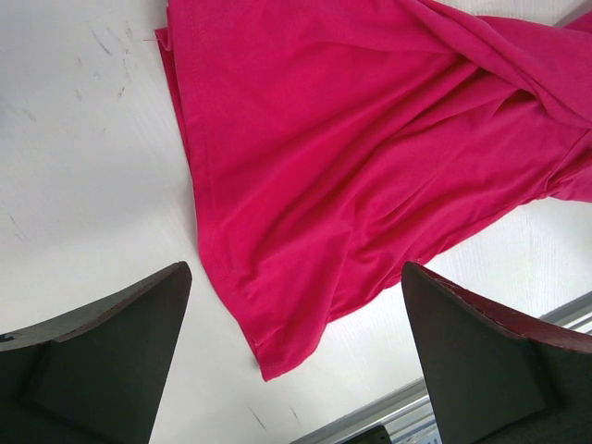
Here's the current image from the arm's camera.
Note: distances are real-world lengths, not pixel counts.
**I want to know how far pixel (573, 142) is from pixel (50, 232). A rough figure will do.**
491 mm

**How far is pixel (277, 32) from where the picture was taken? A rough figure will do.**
265 mm

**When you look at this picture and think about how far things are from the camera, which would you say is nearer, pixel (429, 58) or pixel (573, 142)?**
pixel (429, 58)

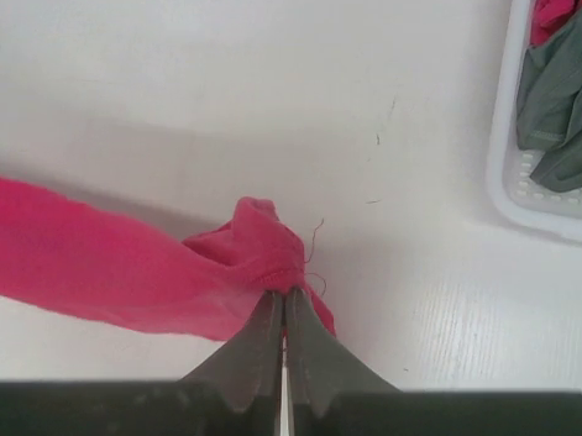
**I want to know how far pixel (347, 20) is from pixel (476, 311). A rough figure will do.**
348 mm

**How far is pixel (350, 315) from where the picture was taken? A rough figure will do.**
497 mm

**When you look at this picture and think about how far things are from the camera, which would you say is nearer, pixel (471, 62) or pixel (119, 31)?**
pixel (471, 62)

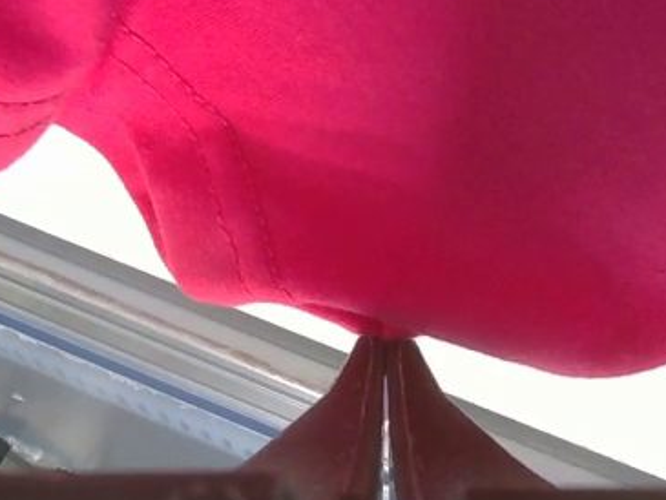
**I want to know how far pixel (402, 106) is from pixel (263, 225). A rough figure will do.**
43 mm

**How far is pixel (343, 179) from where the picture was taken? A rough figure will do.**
116 mm

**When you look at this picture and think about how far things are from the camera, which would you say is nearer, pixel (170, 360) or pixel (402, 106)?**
pixel (402, 106)

